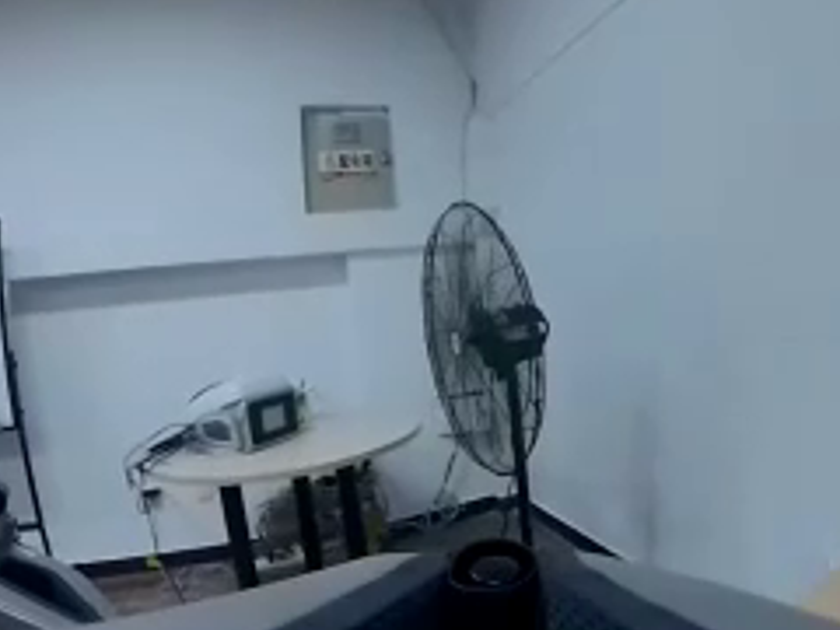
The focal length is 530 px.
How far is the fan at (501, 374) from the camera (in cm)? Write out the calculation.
Physical size ≈ 32.6 cm
Edge pixels: (435, 374), (544, 374)
Size in the image = 544 - 435 = 109 px
Distance = focal length · physical size / size in the image = 530 · 32.6 / 109 = 158.5 cm
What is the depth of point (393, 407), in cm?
258.7
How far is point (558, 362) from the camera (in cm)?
220.5
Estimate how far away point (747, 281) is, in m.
1.321
